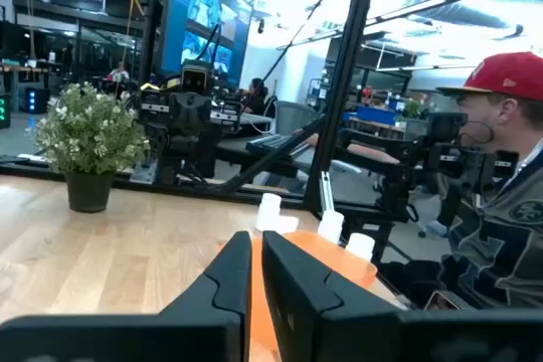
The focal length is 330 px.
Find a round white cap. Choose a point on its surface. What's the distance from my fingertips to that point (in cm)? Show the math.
Where the fingertips would meet: pixel (254, 241), depth ≈ 11.0 cm
Round white cap: pixel (360, 244), depth ≈ 45.5 cm
Forward = object depth − fingertip depth = 45.5 − 11.0 = 34.5 cm
Right of the fingertips ≈ 18.1 cm
Down from the fingertips ≈ 6.5 cm
Straight-line distance = √(forward² + right² + down²) = √(34.5² + 18.1² + 6.5²) = 39.5 cm
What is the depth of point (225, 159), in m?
1.02
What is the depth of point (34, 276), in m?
0.38
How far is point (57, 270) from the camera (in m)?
0.39
